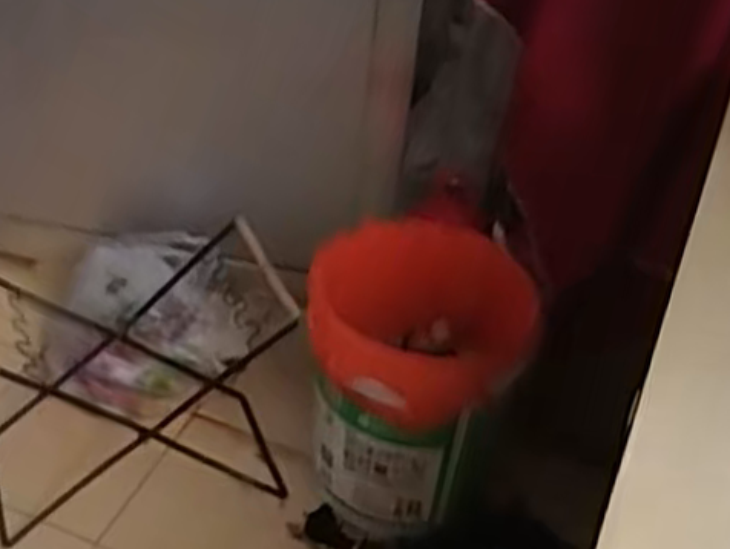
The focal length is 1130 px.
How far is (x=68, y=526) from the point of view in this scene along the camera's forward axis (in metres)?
1.57

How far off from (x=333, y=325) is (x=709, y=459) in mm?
768

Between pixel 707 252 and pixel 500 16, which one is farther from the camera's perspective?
pixel 500 16

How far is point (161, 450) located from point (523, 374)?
505mm

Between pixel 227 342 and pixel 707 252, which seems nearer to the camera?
pixel 707 252

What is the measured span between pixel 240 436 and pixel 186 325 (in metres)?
0.19

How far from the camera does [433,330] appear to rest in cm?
166.2

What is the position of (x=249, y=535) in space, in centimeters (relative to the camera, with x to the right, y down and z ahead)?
(-16.0, 36.0, 155.5)

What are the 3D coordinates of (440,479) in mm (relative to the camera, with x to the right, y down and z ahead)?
(100, 273, 1520)

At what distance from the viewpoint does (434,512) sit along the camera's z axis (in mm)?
1567

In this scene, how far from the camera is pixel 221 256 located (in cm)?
167.4

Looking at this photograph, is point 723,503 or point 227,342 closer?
point 723,503

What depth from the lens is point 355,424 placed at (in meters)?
1.53

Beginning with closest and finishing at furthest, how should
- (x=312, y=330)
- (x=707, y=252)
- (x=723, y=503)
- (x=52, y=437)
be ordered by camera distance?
1. (x=723, y=503)
2. (x=707, y=252)
3. (x=312, y=330)
4. (x=52, y=437)

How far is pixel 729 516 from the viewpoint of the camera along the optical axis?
699 mm

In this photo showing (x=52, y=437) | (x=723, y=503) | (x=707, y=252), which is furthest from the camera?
(x=52, y=437)

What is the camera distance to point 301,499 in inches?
65.47

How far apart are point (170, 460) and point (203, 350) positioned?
0.694ft

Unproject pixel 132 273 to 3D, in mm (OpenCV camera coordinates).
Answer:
(-351, -1, 1690)

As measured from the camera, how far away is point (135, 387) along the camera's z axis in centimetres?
168.8

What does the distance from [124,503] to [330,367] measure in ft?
1.17

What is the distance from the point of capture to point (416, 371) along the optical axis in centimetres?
137.5

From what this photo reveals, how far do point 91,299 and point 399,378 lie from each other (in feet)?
2.03
